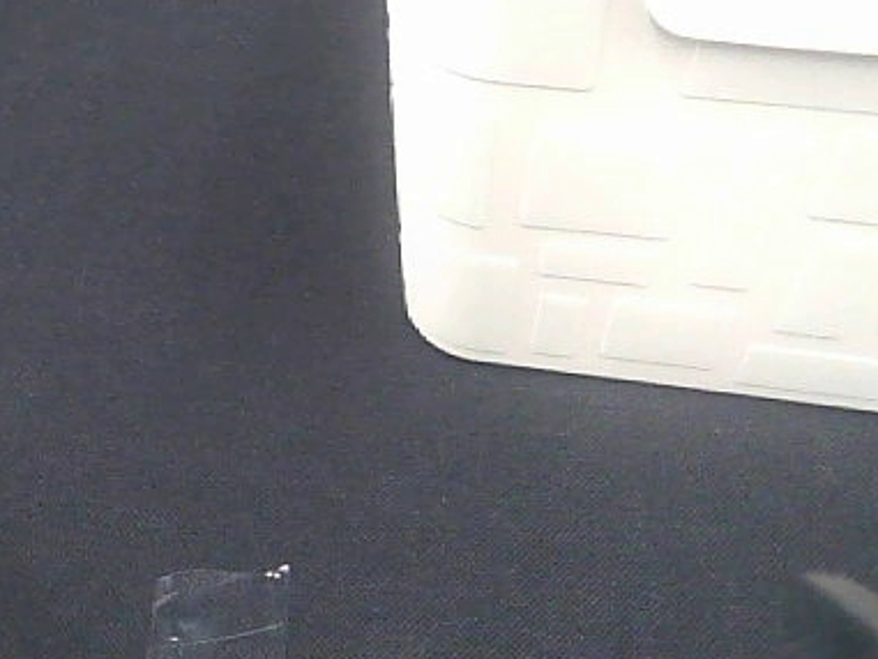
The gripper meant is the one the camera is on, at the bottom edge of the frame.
Aim at the white bin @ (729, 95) image vertical direction = up
lateral gap from the gripper to the white bin (mm; positive means right) = +108
the white bin forward distance from tips along the approach axis (mm) = 201
